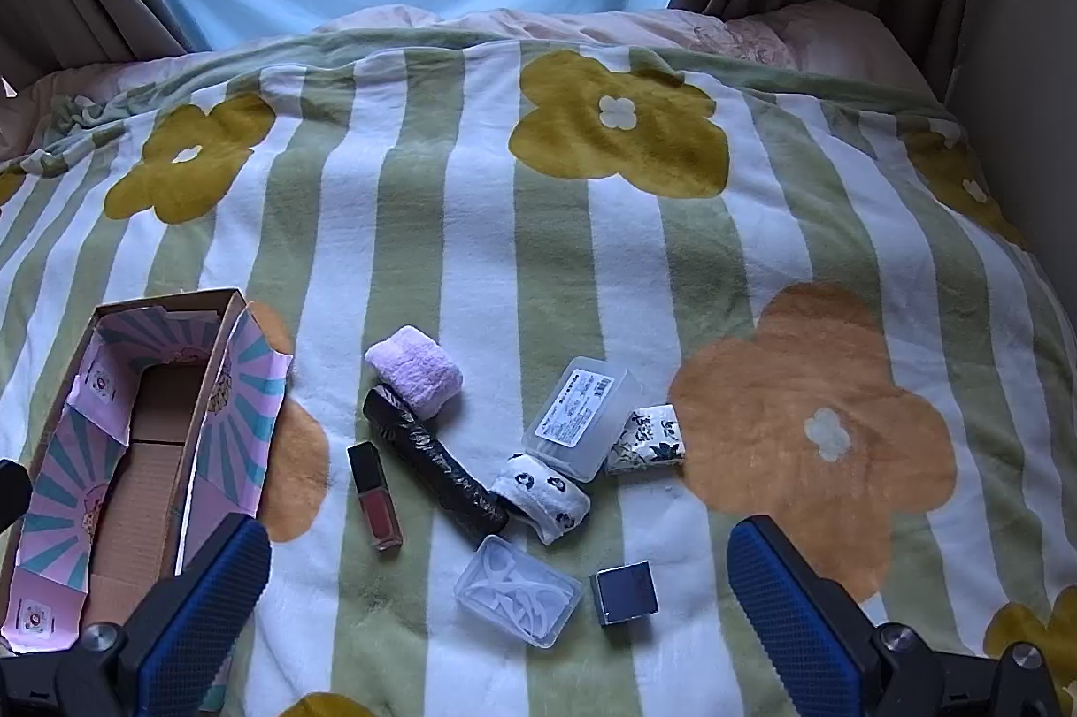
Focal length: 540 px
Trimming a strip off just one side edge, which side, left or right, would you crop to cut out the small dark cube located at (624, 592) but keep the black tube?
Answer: right
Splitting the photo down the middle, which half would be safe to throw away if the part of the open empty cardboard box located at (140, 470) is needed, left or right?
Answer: right
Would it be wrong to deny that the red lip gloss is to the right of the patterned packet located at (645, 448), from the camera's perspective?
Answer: no
